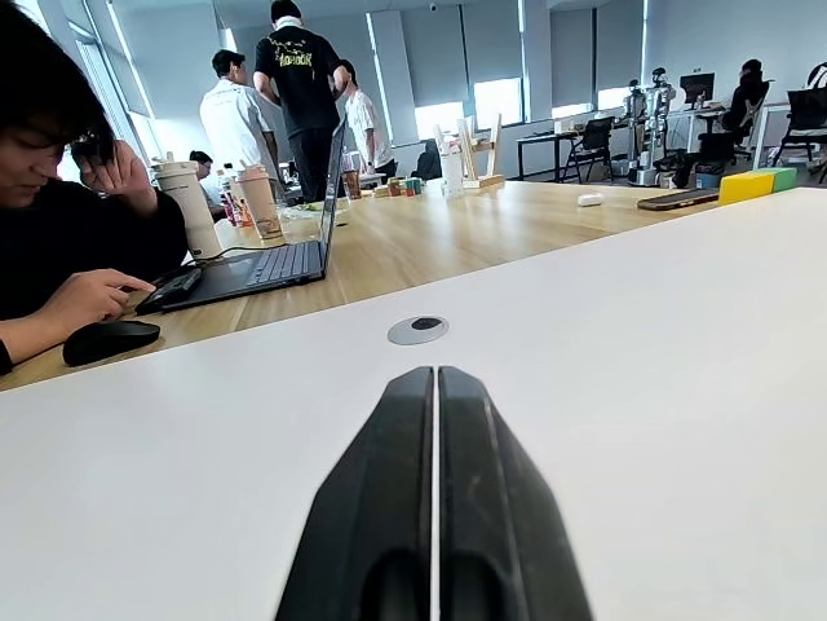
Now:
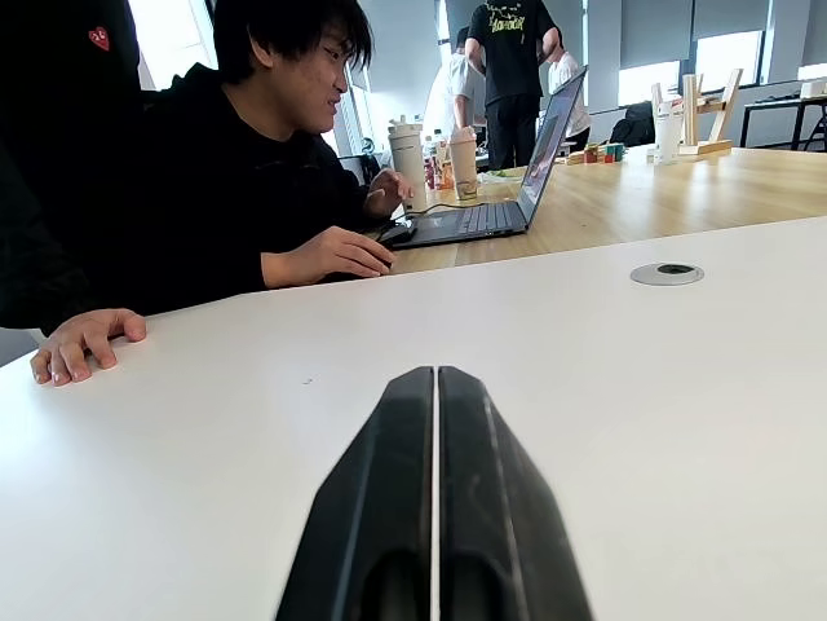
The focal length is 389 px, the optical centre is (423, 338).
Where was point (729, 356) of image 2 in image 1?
hidden
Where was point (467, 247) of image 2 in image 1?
[257, 301]
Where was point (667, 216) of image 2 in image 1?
[452, 253]
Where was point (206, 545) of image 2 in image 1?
out of view
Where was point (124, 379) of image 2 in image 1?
out of view
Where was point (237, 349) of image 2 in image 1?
out of view
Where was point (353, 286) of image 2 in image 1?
[86, 381]
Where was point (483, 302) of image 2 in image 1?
[254, 386]
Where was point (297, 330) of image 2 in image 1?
out of view
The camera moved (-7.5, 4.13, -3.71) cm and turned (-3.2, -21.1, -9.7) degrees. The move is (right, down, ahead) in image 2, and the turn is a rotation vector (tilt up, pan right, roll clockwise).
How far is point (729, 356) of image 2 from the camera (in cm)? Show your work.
In image 1: hidden, so can't triangulate
Depth by eye ≈ 24.2 cm
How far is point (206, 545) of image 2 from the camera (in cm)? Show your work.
In image 1: out of view, so can't triangulate
Depth by eye ≈ 18.4 cm
